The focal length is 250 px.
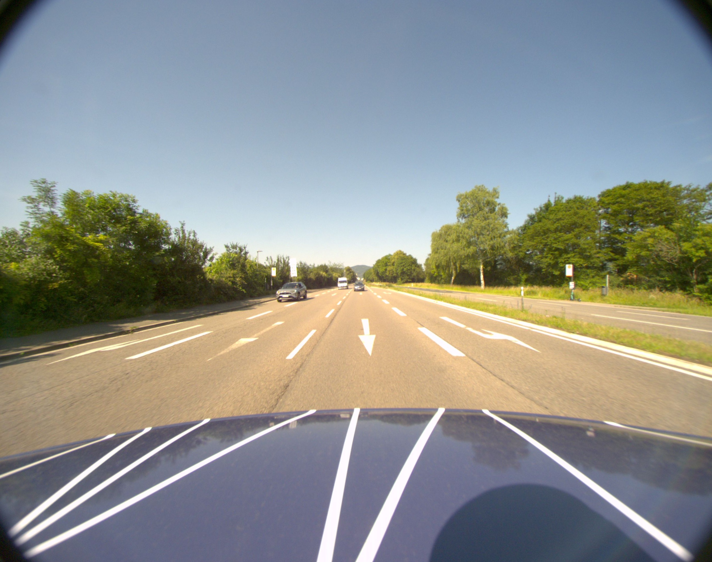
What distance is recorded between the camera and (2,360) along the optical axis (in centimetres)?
600

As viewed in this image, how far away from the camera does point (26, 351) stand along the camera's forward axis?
6691 millimetres

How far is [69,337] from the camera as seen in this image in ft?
26.8

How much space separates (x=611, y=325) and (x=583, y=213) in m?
31.1

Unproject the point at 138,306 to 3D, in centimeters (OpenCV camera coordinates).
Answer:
(-1097, 112, 1252)

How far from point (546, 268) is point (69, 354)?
5396 cm

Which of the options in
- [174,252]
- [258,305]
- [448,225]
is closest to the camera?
[174,252]

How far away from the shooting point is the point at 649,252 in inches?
926

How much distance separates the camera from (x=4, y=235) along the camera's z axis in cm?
1001

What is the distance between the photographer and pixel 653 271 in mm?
24150

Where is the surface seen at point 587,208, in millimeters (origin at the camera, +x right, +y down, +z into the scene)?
(31390, -10311, 34141)

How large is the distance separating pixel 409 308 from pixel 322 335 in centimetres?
821

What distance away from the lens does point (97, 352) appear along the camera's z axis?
686cm

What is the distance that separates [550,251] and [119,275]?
4372 cm

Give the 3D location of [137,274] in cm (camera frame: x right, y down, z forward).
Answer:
(-1114, -48, 1266)

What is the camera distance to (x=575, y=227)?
32.7 m

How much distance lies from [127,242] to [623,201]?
46.3 meters

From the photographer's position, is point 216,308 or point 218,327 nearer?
point 218,327

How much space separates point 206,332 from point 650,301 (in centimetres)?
2851

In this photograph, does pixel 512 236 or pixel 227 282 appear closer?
pixel 227 282

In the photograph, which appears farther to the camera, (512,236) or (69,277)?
(512,236)

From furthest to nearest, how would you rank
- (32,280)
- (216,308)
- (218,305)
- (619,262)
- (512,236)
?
(512,236) > (619,262) > (218,305) > (216,308) > (32,280)

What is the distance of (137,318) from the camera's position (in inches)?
469
